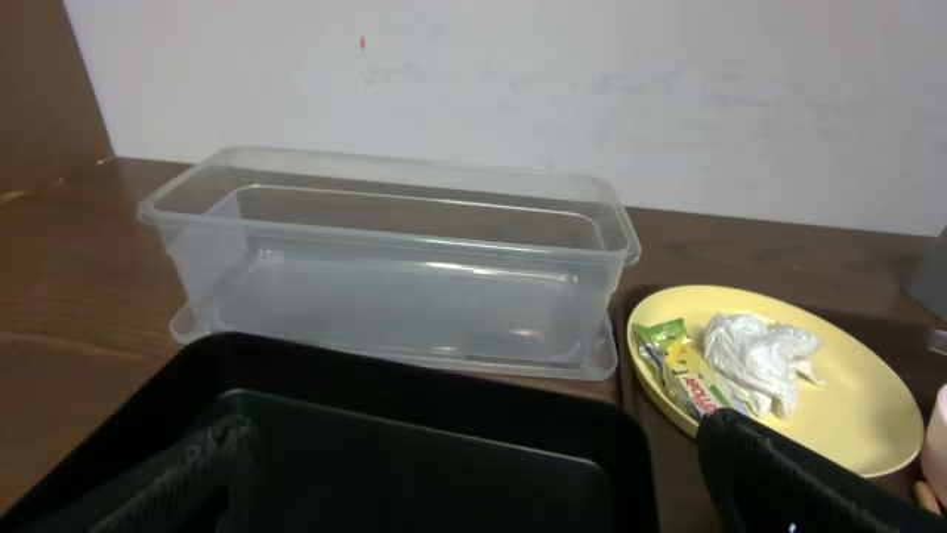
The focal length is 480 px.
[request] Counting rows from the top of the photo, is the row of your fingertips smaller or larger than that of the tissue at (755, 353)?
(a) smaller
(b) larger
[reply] (b) larger
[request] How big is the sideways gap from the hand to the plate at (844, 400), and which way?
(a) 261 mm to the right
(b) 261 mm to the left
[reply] (a) 261 mm to the right
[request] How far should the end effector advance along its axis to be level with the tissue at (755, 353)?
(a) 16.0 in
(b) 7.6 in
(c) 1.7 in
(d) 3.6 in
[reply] (b) 7.6 in
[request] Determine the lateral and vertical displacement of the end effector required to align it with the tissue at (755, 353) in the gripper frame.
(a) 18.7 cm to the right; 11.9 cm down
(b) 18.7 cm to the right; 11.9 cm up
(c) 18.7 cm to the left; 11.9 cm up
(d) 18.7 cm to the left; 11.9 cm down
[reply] (a) 18.7 cm to the right; 11.9 cm down
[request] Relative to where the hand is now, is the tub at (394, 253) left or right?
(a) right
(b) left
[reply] (b) left
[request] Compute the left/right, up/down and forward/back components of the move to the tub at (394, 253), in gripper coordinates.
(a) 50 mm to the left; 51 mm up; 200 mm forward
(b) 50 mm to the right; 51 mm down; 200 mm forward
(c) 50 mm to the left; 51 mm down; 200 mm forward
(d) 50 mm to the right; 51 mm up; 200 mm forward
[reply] (c) 50 mm to the left; 51 mm down; 200 mm forward
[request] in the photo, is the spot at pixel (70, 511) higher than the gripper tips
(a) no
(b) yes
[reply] (a) no
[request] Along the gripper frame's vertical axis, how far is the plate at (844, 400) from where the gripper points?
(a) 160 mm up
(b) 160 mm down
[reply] (b) 160 mm down
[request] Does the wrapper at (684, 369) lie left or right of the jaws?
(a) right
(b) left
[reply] (a) right
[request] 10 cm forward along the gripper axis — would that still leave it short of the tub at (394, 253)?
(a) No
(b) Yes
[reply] (b) Yes
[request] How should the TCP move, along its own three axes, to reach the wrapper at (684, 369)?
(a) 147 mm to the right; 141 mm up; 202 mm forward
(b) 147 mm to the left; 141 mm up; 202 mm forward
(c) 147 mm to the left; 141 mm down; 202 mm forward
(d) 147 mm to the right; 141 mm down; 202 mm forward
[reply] (d) 147 mm to the right; 141 mm down; 202 mm forward
